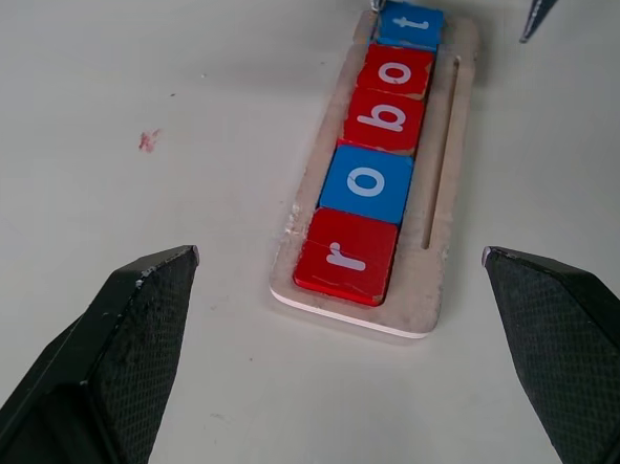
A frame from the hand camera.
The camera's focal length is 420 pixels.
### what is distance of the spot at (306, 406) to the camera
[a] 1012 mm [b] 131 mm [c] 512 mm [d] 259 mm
b

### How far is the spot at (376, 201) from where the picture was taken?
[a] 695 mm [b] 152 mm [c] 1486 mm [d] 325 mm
b

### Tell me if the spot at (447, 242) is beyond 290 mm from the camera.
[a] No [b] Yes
a

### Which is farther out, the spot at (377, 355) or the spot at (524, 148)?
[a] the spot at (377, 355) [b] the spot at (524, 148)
b

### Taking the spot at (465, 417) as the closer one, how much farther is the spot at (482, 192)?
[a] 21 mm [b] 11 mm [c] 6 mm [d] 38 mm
d

